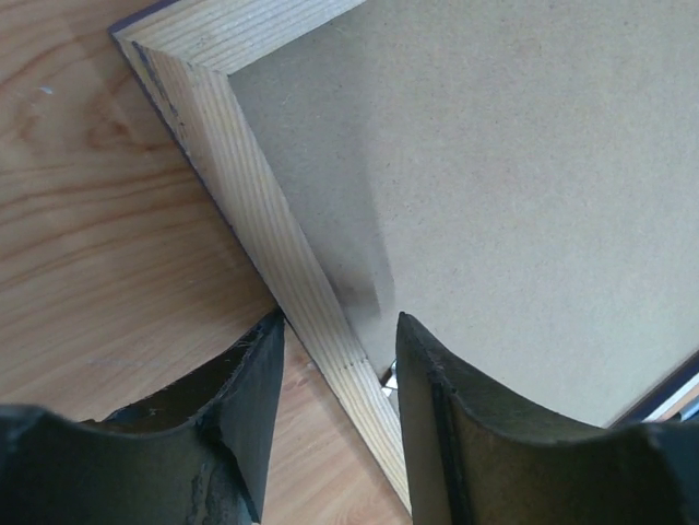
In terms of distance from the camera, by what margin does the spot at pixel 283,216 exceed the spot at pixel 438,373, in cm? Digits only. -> 3.8
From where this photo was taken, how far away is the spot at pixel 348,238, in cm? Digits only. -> 14.7
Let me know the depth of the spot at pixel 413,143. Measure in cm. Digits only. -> 14.2
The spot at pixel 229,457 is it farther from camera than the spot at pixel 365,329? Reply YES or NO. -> NO
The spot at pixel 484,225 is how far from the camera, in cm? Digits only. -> 17.0
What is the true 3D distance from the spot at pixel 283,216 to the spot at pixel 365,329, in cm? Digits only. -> 5.6
